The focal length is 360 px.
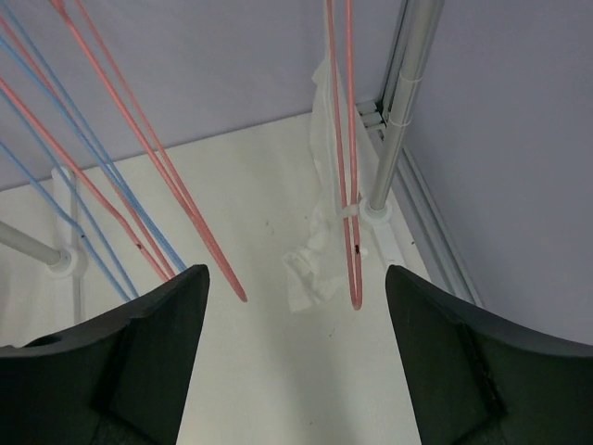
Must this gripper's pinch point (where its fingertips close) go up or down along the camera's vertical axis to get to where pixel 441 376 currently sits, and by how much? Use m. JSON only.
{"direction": "down", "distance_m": 0.019}

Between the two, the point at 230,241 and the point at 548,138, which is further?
the point at 230,241

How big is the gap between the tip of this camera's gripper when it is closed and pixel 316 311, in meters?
0.43

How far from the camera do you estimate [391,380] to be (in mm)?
519

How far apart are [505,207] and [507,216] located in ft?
0.04

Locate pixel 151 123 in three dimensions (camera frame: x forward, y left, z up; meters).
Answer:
(0.618, 0.255, 0.176)

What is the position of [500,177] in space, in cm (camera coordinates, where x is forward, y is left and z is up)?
(46.8, -26.1, 6.4)

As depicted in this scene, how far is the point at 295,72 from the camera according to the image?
0.61m

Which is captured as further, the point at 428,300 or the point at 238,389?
the point at 238,389

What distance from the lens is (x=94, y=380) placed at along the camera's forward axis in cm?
6.7

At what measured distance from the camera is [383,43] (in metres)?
0.60

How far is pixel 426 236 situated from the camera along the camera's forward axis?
622 millimetres

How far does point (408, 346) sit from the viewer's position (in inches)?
4.72

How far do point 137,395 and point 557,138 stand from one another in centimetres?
42.9

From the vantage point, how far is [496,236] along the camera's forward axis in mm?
512

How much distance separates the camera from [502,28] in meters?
0.39

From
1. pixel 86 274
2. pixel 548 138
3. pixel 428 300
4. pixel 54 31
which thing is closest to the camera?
pixel 428 300

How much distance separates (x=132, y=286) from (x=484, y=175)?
55.6 cm

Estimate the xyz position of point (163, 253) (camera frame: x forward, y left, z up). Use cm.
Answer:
(60.5, 22.9, -4.5)

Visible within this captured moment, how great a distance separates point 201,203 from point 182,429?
13.82 inches

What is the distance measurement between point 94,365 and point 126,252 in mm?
594

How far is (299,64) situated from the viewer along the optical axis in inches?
23.39

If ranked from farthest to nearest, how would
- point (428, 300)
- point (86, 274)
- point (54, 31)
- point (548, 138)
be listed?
point (86, 274) → point (54, 31) → point (548, 138) → point (428, 300)

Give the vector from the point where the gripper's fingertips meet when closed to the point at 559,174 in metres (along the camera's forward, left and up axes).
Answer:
(0.226, -0.273, 0.074)

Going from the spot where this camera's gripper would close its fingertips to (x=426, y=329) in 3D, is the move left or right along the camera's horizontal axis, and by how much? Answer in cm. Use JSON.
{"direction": "right", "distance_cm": 3.8}

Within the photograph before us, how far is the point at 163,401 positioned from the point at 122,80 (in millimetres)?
535
